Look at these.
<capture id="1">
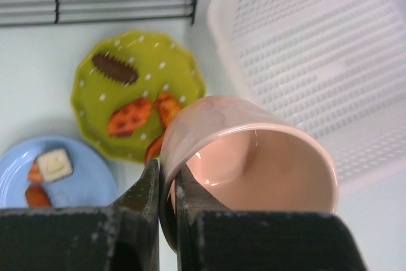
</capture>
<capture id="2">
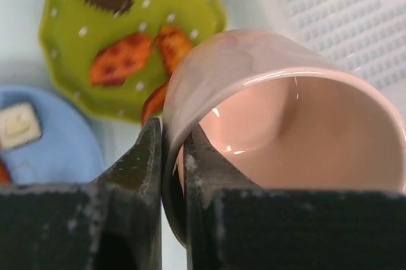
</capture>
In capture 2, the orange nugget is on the left.
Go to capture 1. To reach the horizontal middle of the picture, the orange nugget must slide right.
